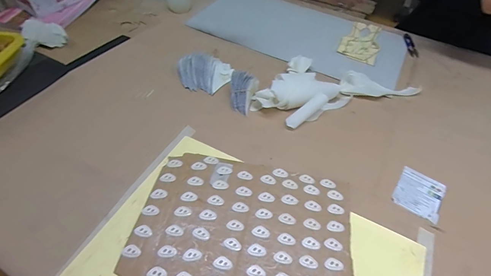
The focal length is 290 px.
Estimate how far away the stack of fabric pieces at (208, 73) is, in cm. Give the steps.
Edge pixels: (177, 70), (233, 70)
Real size across the view ~ 12.5 cm
Size in the image = 233 - 177 = 56 px
Distance from the camera = focal length * real size / size in the image = 290 * 12.5 / 56 = 64.7 cm
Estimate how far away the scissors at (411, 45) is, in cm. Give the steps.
Edge pixels: (406, 33), (416, 57)
Real size across the view ~ 7.3 cm
Size in the image = sqrt((416 - 406)**2 + (57 - 33)**2) = 26 px
Distance from the camera = focal length * real size / size in the image = 290 * 7.3 / 26 = 81.4 cm
